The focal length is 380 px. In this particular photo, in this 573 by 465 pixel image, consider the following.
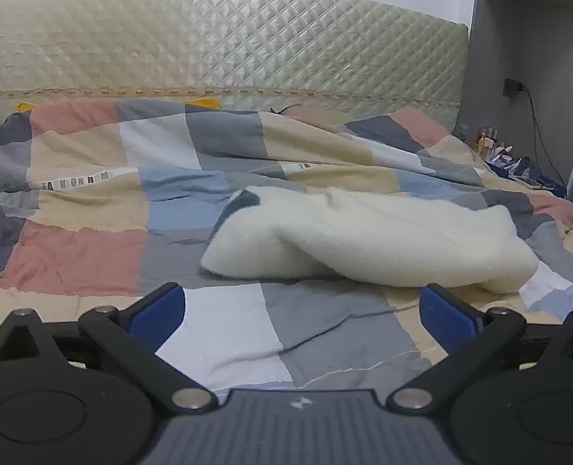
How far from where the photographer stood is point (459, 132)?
1518 millimetres

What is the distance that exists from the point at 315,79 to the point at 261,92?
19.1 cm

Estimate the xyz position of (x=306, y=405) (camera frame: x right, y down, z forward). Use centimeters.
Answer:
(0.3, 3.1, 6.1)

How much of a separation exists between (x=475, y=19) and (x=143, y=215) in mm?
1540

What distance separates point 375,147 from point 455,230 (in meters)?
0.414

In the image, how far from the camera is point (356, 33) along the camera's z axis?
1.173 metres

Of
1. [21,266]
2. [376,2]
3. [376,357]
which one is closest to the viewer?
[376,357]

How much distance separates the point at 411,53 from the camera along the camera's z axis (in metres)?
1.258

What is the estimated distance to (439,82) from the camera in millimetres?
1344

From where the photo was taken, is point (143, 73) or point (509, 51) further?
point (509, 51)

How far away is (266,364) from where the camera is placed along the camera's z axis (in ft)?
1.267

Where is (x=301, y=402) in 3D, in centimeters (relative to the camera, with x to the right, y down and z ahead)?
(0.2, 3.0, 6.2)

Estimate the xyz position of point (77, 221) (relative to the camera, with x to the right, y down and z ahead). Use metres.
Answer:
(-0.384, -0.013, 0.616)

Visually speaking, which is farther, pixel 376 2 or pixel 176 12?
pixel 376 2

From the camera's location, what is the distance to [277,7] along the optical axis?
107.4 centimetres

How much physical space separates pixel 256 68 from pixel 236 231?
0.841 m

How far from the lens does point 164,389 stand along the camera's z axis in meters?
0.066

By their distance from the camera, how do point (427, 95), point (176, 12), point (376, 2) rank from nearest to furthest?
point (176, 12), point (376, 2), point (427, 95)

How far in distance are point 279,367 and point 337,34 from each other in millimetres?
1147

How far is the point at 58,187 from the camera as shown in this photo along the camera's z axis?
0.655 metres

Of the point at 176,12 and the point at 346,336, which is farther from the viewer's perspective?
the point at 176,12

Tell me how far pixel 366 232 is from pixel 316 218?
70mm

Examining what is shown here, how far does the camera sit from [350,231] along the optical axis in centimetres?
48.2
